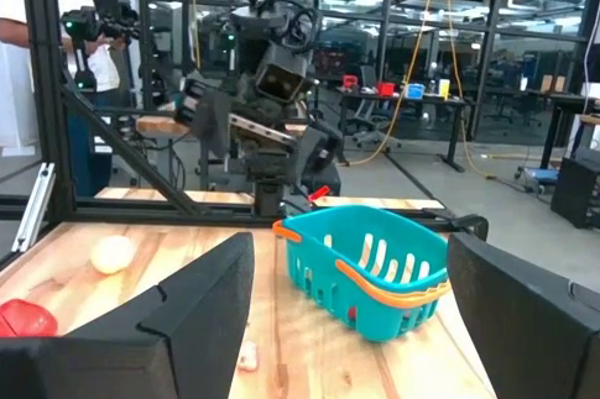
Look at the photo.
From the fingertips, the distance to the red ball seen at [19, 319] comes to 43 centimetres.
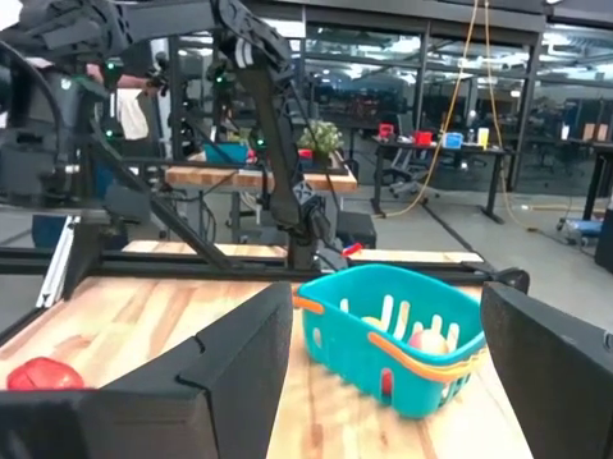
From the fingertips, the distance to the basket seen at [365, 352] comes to 36 centimetres.
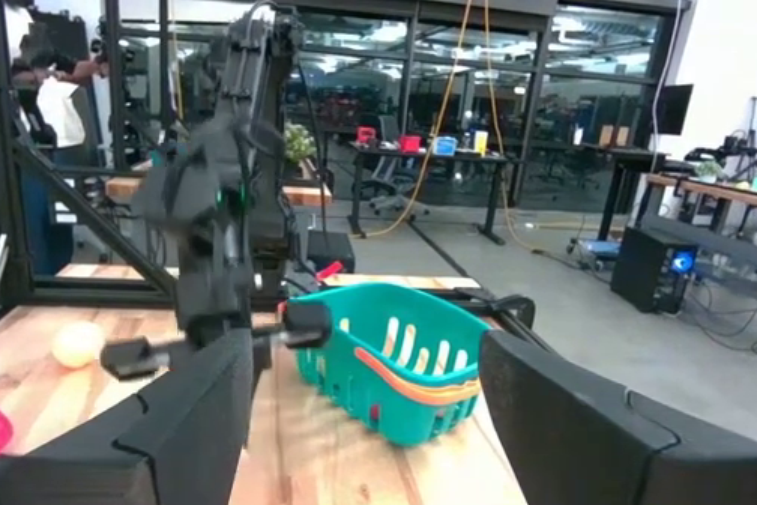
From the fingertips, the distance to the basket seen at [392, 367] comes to 33 centimetres.
